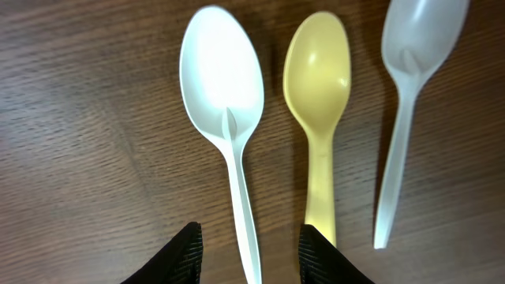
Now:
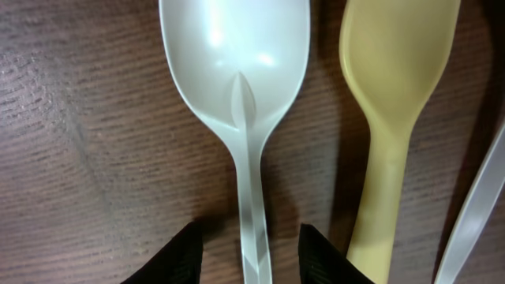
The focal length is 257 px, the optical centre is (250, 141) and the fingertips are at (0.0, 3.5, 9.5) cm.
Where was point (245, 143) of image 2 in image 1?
[231, 149]
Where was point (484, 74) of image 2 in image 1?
[381, 98]
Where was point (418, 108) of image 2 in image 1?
[335, 121]
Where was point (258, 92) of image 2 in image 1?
[237, 118]
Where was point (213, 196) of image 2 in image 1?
[214, 184]
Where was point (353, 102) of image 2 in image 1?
[295, 120]
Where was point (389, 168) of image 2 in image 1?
[321, 160]
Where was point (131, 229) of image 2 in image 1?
[162, 208]
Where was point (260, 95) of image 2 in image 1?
[239, 119]
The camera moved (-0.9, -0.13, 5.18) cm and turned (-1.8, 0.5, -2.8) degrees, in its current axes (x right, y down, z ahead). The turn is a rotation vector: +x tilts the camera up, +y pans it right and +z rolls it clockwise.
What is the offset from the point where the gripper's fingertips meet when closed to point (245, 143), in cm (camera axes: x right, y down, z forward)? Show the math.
Match in image 1: (231, 149)
Lens distortion: small
With the camera's turn undone = (231, 149) rotated by (1.8, -0.5, 2.8) degrees = (229, 140)
Disparity in x = 229 − 245 = -16 px
Pixels from centre = 229 − 250 = -21 px
Depth = (focal length × move right − pixels from centre × move ahead) / disparity = (257 × (-0.9) − (-21) × 5.18) / (-16) = (-231.3 − (-108.78)) / (-16) = -122.52 / (-16) = 7.7 cm
Right of the camera = (x − centre x) × depth / focal length = (245 − 250) × 7.7 / 257 = -0.1 cm
Down from the camera = (y − centre y) × depth / focal length = (143 − 141) × 7.7 / 257 = 0.1 cm
Offset = (right, down, depth) − fingertips = (-0.1, 0.1, 7.7) − (0.0, 3.5, 9.5) = (-0.1, -3.4, -1.8) cm
Between the fingers? no
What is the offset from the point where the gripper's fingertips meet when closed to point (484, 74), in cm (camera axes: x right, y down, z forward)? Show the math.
Match in image 1: (381, 98)
Lens distortion: small
With the camera's turn undone = (381, 98) rotated by (1.8, -0.5, 2.8) degrees = (381, 96)
Disparity in x = 381 − 484 = -103 px
Pixels from centre = 381 − 250 = 131 px
Depth = (focal length × move right − pixels from centre × move ahead) / disparity = (257 × (-0.9) − 131 × 5.18) / (-103) = (-231.3 − 678.58) / (-103) = -909.88 / (-103) = 8.8 cm
Right of the camera ≈ 8.2 cm
Down from the camera ≈ -2.3 cm
Offset = (right, down, depth) − fingertips = (8.2, -2.3, 8.8) − (0.0, 3.5, 9.5) = (8.2, -5.8, -0.7) cm
Between the fingers? no
